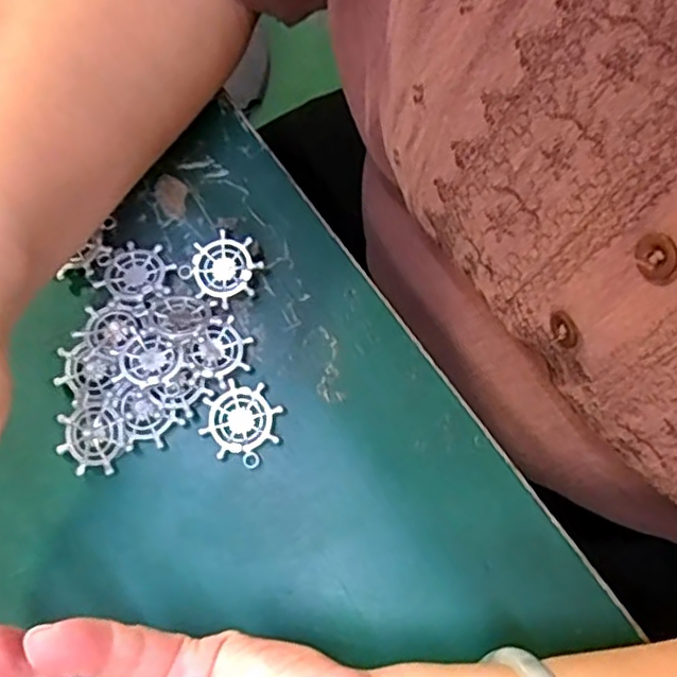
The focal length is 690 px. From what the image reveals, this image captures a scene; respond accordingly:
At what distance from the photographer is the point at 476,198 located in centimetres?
22.9

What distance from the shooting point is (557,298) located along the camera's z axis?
217 millimetres

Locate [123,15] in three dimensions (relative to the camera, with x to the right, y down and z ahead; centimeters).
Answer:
(-7.7, -11.6, 24.7)

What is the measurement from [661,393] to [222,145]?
213 millimetres

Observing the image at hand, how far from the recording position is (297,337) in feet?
0.953

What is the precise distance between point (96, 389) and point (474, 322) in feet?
0.549

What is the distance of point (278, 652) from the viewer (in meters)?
0.205

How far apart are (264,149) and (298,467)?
0.145 metres

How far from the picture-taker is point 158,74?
267mm

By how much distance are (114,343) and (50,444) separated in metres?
0.048

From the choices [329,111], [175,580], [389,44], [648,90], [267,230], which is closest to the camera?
[648,90]

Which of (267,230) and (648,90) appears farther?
(267,230)

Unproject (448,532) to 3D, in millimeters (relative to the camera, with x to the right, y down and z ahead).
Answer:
(43, 76, 269)

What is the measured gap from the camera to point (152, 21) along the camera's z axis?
0.840 ft

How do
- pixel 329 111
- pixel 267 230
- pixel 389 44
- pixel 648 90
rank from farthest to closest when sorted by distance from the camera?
pixel 329 111
pixel 267 230
pixel 389 44
pixel 648 90

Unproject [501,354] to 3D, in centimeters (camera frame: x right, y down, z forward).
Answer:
(7.4, 0.7, 31.1)

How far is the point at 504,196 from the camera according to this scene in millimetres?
221

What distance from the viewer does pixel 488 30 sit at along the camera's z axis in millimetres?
200

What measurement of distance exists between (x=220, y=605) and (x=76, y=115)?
18.9 cm

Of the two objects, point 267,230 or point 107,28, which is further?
point 267,230

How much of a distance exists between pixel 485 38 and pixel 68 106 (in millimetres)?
144

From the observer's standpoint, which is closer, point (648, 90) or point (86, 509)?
point (648, 90)

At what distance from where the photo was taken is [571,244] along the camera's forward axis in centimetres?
20.9
